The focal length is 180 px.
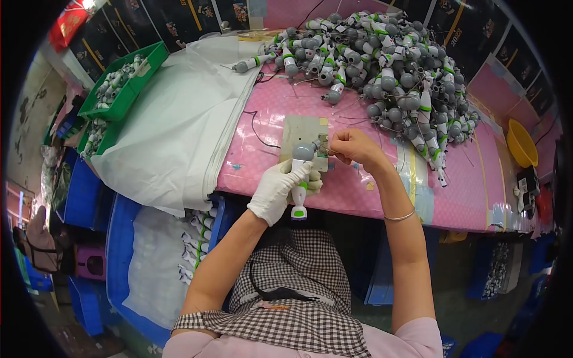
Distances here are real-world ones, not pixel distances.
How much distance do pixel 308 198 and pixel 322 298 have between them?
0.261 meters

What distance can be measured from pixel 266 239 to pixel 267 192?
364mm

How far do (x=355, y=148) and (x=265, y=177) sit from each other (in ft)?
0.523

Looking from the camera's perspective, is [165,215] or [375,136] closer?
[375,136]

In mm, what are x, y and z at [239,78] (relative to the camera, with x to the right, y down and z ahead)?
(-141, -301, 471)

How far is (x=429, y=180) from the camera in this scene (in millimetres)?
371

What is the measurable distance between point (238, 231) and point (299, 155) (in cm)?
15.9

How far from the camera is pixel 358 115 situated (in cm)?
43.5

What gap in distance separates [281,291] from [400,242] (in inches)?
11.33

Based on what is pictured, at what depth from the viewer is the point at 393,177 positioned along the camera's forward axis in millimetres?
272

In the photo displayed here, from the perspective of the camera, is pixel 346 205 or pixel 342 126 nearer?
pixel 346 205

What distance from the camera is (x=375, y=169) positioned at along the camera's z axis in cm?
28.5

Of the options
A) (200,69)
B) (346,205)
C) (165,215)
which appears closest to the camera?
(346,205)

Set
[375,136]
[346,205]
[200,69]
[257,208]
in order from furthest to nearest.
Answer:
1. [200,69]
2. [375,136]
3. [346,205]
4. [257,208]

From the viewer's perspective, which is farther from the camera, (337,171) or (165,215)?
(165,215)

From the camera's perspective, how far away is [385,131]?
412mm

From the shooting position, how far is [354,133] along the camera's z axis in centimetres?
30.5

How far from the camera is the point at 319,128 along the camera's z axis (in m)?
0.365

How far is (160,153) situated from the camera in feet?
1.389

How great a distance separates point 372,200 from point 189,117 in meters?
0.517

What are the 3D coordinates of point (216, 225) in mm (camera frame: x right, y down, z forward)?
(-177, 113, 424)

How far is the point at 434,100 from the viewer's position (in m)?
0.356

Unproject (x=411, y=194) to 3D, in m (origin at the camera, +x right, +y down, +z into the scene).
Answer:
(0.298, 0.033, 0.367)
